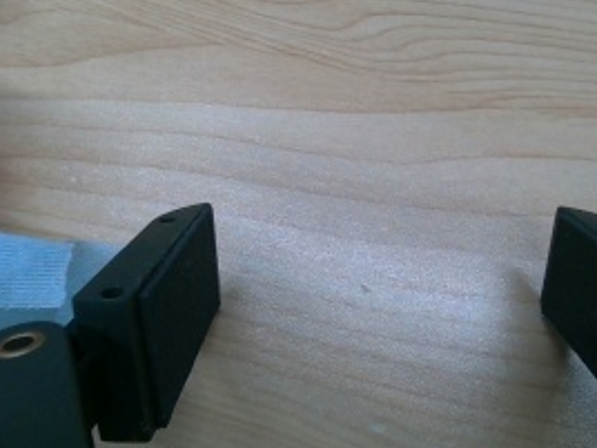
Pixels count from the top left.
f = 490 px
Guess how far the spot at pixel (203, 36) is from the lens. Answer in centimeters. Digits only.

14

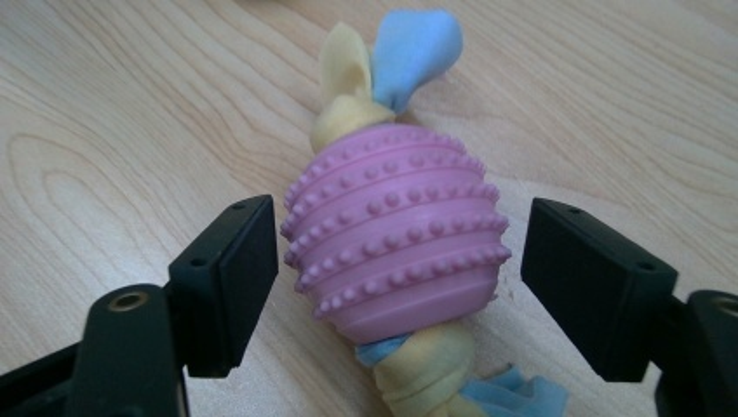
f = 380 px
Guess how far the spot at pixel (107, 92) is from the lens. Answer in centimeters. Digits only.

15

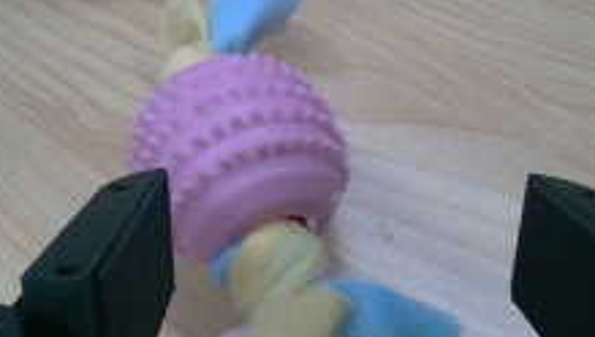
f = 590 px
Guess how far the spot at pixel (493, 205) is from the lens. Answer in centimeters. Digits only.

18

